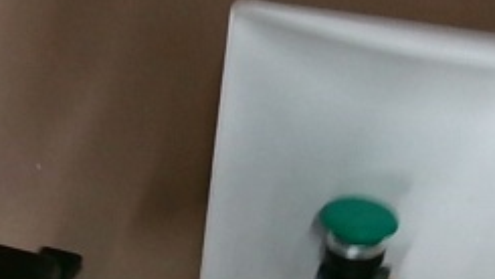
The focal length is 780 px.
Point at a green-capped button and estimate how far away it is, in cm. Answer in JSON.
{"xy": [360, 221], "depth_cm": 40.8}
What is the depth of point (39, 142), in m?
0.464
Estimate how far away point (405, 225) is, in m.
0.431
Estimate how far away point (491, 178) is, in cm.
42.3
